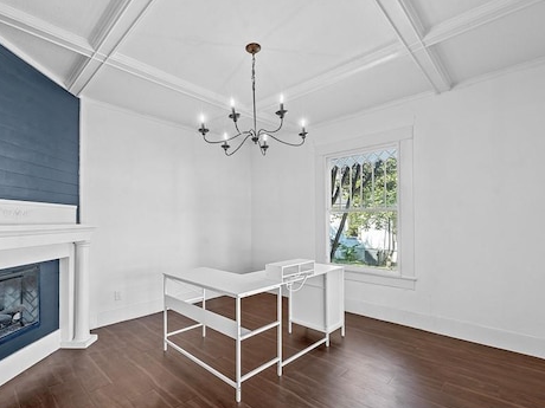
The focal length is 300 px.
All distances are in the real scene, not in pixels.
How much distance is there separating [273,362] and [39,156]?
277 centimetres

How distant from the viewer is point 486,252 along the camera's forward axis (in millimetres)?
3203

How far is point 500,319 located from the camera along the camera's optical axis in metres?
3.08

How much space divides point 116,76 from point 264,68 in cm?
143

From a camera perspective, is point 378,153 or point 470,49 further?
point 378,153

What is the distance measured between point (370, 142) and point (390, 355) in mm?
2469

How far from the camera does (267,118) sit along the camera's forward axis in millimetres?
4124

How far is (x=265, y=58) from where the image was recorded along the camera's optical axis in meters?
2.74

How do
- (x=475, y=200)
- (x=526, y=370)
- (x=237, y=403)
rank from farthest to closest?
1. (x=475, y=200)
2. (x=526, y=370)
3. (x=237, y=403)

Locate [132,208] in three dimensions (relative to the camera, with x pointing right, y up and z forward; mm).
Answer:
(-1815, -68, 3651)

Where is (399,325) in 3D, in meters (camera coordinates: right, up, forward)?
(1.47, -1.45, 3.60)

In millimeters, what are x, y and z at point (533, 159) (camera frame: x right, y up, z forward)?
(2332, 390, 3004)

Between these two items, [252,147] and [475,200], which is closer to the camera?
[475,200]

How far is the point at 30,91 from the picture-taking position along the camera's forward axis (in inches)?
98.1

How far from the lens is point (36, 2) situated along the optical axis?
188 centimetres

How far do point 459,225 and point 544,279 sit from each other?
0.80 meters

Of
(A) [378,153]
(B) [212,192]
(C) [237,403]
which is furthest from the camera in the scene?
(B) [212,192]

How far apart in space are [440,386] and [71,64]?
4085 millimetres

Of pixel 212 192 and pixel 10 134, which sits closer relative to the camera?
pixel 10 134

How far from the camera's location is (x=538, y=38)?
2.66 m

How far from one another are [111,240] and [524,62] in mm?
4538

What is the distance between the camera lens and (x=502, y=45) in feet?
8.95

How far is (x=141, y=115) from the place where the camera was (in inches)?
149
